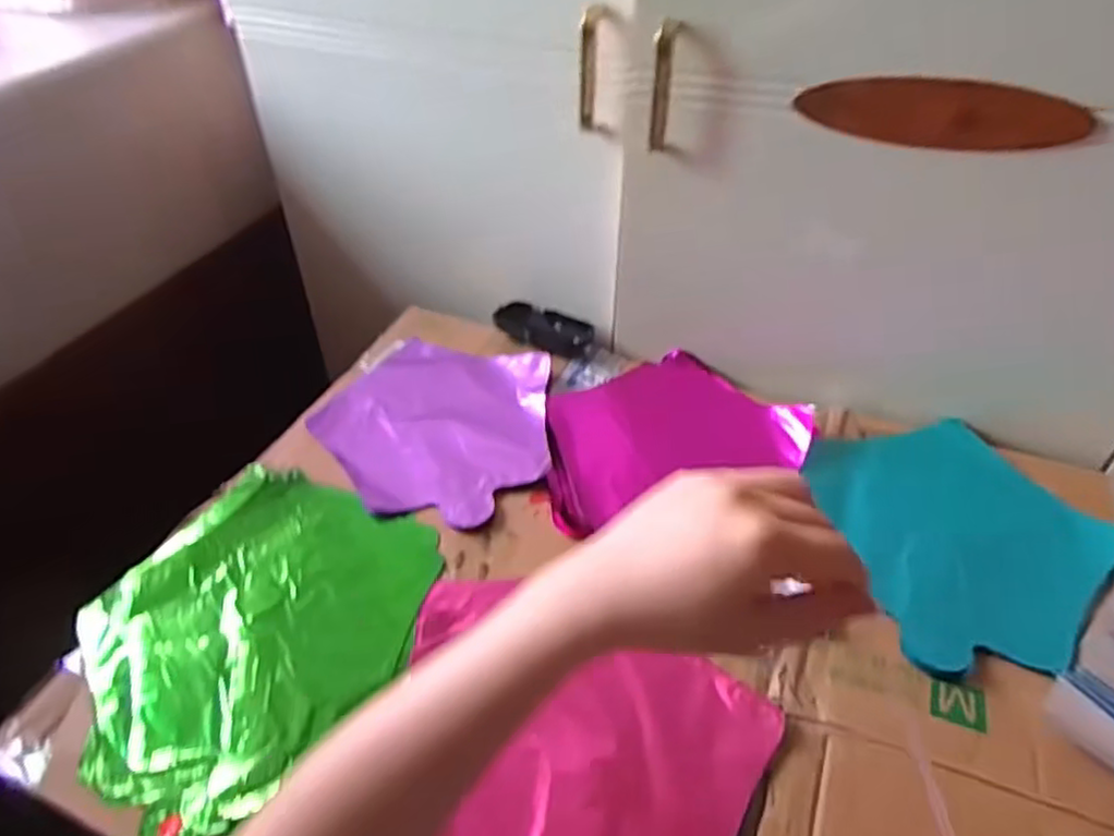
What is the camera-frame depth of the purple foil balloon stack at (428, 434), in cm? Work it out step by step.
Opposite edges: (309, 431), (546, 431)
True size across the line of sight ≈ 22.3 cm
Apparent size = 546 - 309 = 237 px
Focal length ≈ 750 px
Depth = focal length · true size / apparent size = 750 · 22.3 / 237 = 70.6 cm
